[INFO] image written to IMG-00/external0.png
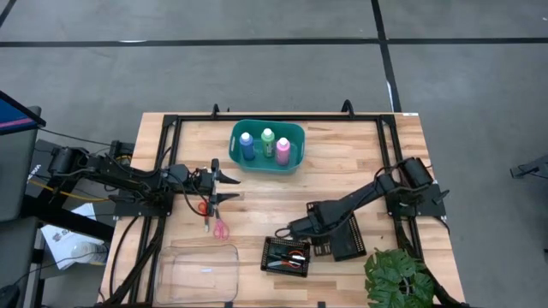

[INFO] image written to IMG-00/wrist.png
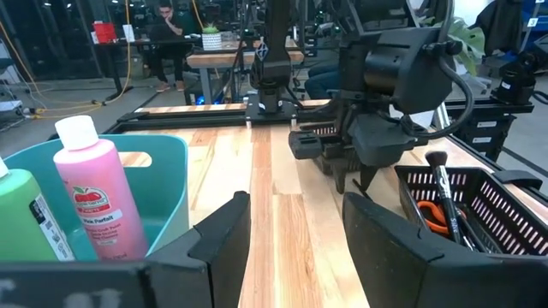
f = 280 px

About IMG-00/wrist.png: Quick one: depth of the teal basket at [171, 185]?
That's 34.2 cm.

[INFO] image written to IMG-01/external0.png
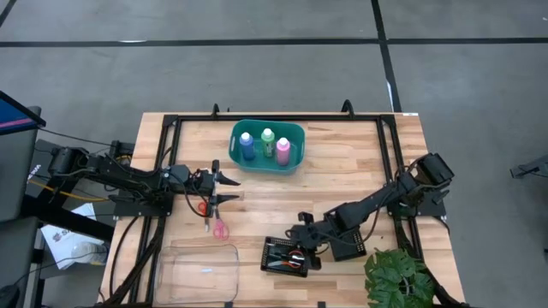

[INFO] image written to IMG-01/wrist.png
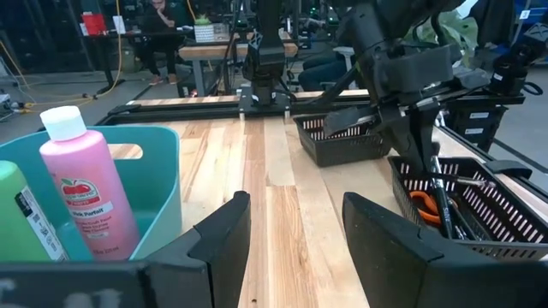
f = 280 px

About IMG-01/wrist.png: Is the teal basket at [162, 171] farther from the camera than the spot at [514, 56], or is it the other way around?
The spot at [514, 56] is further away.

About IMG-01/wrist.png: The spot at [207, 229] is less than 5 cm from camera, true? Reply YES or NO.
NO

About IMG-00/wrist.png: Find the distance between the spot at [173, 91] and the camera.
It's roughly 396.2 cm from the lens.

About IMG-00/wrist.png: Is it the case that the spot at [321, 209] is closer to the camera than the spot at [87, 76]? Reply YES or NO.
YES

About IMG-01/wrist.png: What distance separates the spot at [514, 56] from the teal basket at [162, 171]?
Close to 80.4 cm.

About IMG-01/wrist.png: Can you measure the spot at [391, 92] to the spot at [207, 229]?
I get 28.5 cm.

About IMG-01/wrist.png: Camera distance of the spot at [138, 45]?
About 372.6 cm from the camera.

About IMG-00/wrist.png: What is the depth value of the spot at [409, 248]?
It's 6.4 cm away.

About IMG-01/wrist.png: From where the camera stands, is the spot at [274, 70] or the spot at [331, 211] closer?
That would be the spot at [331, 211].

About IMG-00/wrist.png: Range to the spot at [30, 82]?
The depth is 415.5 cm.

